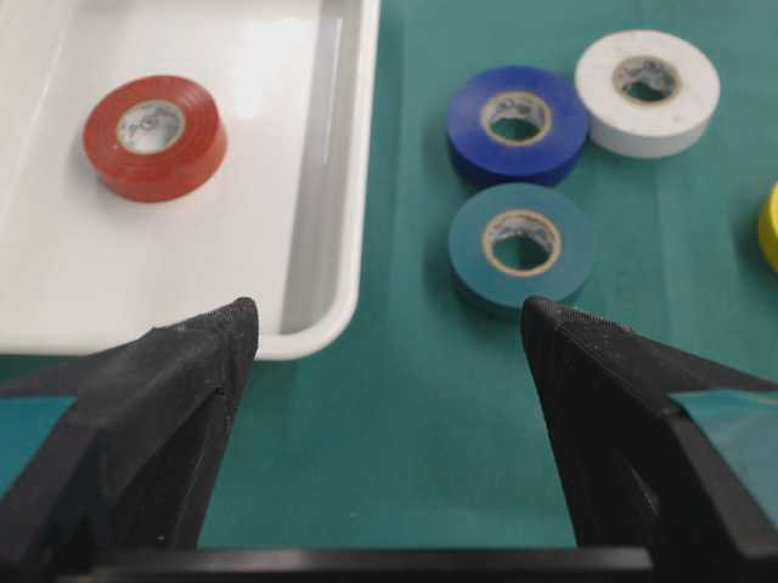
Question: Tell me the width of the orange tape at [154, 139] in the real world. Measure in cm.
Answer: about 7.1 cm

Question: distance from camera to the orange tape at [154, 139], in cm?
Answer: about 43.2 cm

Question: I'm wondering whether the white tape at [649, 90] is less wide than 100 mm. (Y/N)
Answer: Y

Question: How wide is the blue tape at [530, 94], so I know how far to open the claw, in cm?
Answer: about 7.4 cm

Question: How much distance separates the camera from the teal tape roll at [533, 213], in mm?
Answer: about 382 mm

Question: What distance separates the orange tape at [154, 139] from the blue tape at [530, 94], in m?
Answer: about 0.209 m

